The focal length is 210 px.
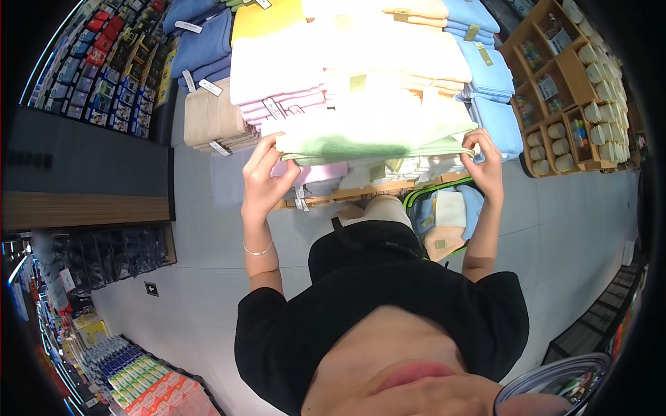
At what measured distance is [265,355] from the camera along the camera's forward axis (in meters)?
0.19

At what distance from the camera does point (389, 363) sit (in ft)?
0.55

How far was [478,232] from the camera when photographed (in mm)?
350

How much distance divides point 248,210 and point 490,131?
2.008ft

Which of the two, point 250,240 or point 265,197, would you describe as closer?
point 265,197

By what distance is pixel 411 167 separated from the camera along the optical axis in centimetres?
55.7

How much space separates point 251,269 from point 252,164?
0.24m

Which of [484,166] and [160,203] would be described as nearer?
[484,166]

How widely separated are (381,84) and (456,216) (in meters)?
0.78

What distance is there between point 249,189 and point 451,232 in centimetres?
97.4

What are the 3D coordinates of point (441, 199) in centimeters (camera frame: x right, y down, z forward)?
(55.2, -3.8, 94.6)

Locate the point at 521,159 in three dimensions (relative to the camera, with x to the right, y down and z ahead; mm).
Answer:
(1672, -421, 1248)

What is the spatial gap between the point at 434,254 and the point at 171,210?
2.15m

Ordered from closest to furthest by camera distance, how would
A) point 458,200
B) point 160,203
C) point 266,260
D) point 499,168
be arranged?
point 499,168 → point 266,260 → point 458,200 → point 160,203

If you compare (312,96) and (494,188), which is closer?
(494,188)

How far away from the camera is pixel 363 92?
43.8 centimetres

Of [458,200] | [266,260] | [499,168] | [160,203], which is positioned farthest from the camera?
[160,203]

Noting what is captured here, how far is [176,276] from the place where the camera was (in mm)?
1703

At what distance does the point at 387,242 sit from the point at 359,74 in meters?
0.37

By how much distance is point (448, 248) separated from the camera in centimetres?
95.0

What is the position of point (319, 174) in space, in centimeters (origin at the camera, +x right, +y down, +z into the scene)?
(-2.3, -7.9, 50.1)

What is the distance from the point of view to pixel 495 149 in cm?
25.8

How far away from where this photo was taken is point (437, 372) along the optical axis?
0.07 metres
